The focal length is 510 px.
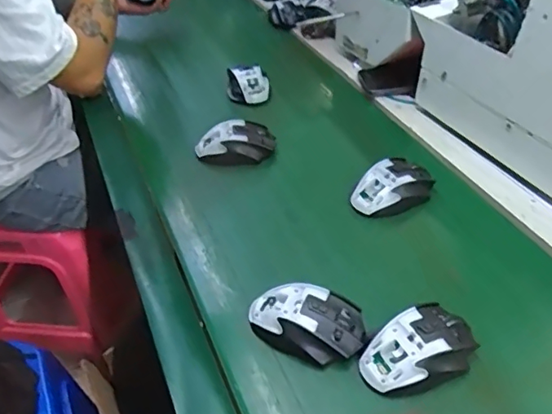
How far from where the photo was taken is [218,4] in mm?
1211

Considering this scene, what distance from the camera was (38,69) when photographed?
31.63 inches

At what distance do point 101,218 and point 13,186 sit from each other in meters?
0.18

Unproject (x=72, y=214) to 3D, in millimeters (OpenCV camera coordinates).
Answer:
(-417, 16, 1037)

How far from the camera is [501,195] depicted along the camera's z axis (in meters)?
0.70

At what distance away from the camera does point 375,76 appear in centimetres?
91.8

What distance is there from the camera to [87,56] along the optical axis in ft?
2.82

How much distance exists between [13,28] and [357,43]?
0.58 metres

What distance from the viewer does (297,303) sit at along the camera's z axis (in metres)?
0.52

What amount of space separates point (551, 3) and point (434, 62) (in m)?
0.21

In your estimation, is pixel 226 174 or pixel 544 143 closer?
pixel 544 143

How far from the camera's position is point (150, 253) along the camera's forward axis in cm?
60.9

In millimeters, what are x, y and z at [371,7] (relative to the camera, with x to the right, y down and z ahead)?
(163, -342, 872)

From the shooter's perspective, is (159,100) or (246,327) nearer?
(246,327)

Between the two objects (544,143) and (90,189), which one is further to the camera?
(90,189)

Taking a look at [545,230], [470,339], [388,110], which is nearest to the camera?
[470,339]

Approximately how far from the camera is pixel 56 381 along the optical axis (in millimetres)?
783

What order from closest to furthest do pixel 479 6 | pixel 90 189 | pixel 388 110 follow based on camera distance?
pixel 479 6 → pixel 388 110 → pixel 90 189

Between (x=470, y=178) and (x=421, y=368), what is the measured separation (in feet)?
1.14

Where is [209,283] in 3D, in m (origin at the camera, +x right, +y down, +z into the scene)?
(-0.077, 0.087, 0.589)

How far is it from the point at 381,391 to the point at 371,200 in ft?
0.85

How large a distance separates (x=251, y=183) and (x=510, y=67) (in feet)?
1.24

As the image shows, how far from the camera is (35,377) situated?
0.70 meters
